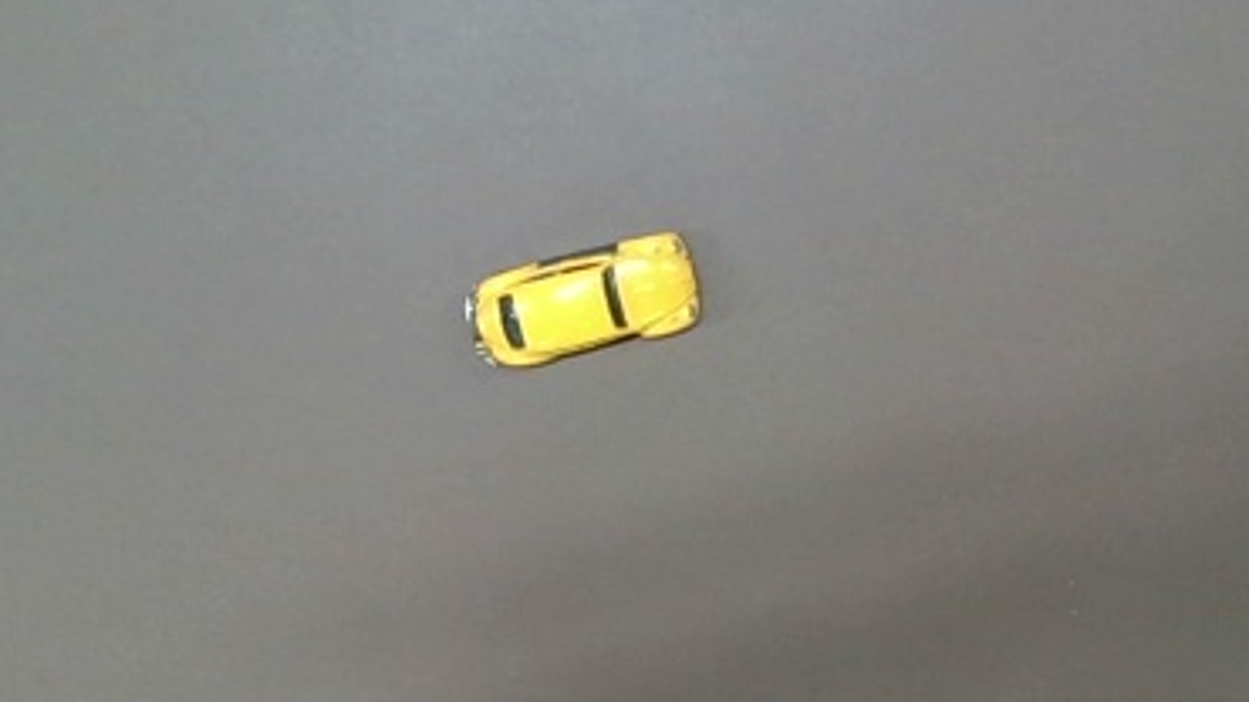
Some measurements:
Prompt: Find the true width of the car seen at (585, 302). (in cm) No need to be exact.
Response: Around 4 cm

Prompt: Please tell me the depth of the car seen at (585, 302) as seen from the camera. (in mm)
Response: Around 609 mm

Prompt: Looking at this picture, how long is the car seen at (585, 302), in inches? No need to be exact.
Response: Around 4 in

